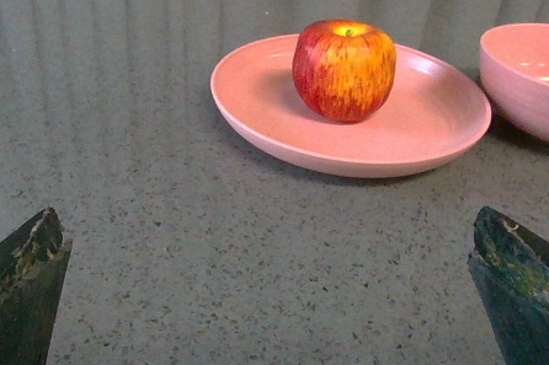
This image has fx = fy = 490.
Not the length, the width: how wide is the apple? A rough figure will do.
7 centimeters
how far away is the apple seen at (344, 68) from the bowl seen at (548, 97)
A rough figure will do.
12 centimeters
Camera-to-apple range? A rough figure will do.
32 centimeters
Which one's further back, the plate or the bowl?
the plate
